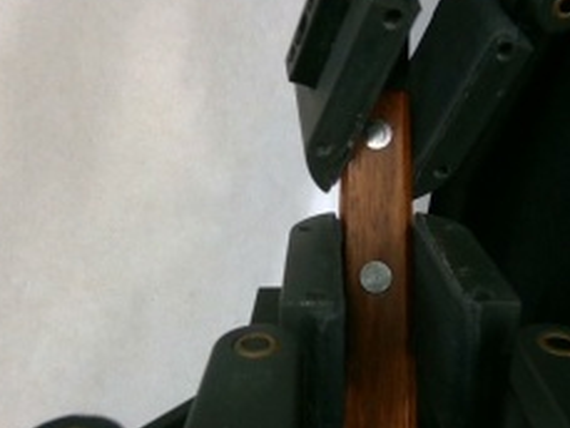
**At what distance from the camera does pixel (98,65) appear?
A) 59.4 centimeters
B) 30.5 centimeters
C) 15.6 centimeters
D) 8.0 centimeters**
C

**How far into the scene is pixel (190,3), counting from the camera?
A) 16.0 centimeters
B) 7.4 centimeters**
A

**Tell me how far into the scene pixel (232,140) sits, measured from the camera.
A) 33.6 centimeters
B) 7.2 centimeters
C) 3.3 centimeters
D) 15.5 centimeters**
D

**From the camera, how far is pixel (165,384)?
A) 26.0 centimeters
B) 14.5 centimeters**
B

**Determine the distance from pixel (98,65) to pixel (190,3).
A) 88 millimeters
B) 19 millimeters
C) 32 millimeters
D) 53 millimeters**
C

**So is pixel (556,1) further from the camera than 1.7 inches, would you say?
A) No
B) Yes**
B

